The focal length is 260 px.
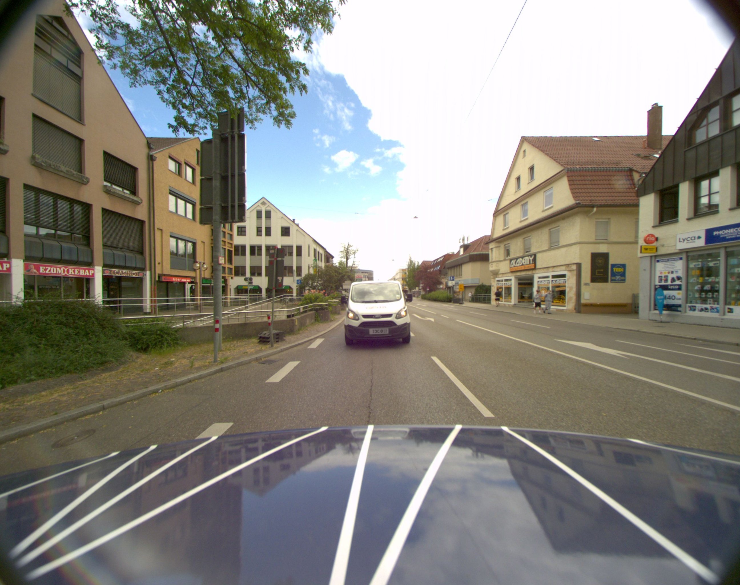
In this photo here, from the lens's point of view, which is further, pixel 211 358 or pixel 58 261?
pixel 58 261

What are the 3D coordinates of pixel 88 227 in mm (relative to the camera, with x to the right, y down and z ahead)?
(-15490, -3718, 14223)

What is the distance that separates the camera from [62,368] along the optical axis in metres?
4.58

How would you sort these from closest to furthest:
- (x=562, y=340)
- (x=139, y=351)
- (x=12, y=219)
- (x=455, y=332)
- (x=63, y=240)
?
1. (x=139, y=351)
2. (x=562, y=340)
3. (x=455, y=332)
4. (x=12, y=219)
5. (x=63, y=240)

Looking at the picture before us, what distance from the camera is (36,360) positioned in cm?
459

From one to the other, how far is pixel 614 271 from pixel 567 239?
3.40 meters

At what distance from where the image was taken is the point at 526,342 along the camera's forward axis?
812 cm

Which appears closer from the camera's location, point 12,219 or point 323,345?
point 323,345

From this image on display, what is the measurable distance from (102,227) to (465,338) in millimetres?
20294

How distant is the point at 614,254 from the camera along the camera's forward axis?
17098 millimetres

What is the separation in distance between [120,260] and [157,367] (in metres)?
14.9

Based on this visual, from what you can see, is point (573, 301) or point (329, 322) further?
point (573, 301)

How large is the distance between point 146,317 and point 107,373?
607 inches

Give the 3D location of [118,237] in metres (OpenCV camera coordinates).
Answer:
(-17.24, -3.95, 17.75)

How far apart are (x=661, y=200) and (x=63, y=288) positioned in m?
32.1

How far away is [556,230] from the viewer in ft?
64.4

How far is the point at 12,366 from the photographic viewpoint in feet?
14.2

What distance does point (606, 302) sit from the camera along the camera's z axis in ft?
56.4

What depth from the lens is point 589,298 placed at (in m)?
17.1

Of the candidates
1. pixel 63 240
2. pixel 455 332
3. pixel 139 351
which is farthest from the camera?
pixel 63 240

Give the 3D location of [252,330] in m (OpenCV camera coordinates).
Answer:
(-3.93, 1.17, 8.57)

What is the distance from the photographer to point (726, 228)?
392 inches

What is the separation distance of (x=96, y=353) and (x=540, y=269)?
83.0 ft
